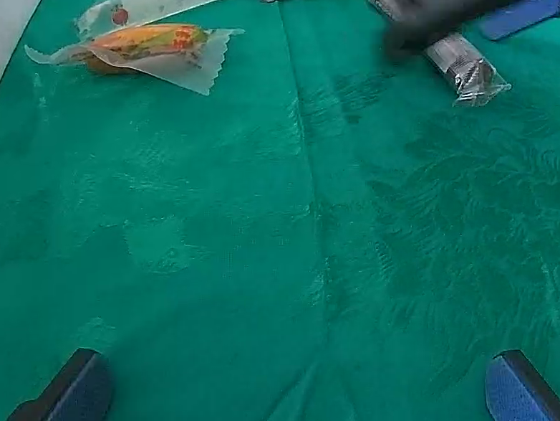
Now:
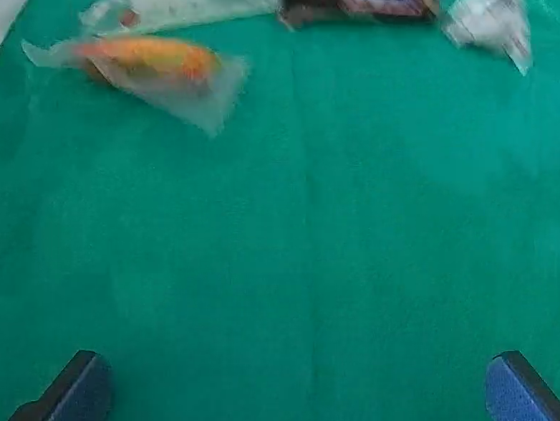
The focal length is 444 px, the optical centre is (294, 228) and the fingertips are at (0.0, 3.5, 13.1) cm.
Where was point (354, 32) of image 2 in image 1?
out of view
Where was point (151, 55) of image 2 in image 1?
[143, 38]
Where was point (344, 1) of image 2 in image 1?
out of view
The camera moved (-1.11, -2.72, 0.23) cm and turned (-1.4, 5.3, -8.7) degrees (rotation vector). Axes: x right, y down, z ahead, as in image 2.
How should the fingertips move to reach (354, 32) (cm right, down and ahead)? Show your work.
Match in image 1: out of view, so can't triangulate
Depth ≈ 23.0 cm
Right of the camera ≈ 3.3 cm
Down from the camera ≈ -10.9 cm
From the fingertips = (right, down, depth) − fingertips = (3.3, -10.9, 23.0) − (0.0, 3.5, 13.1) = (3.3, -14.4, 9.9) cm
Between the fingers? no
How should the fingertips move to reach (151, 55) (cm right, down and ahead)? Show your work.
Match in image 1: (143, 38)
Lens distortion: too large to triangulate
Depth ≈ 16.9 cm
Right of the camera ≈ -6.0 cm
Down from the camera ≈ -7.2 cm
From the fingertips = (right, down, depth) − fingertips = (-6.0, -7.2, 16.9) − (0.0, 3.5, 13.1) = (-6.0, -10.7, 3.8) cm
Between the fingers? no
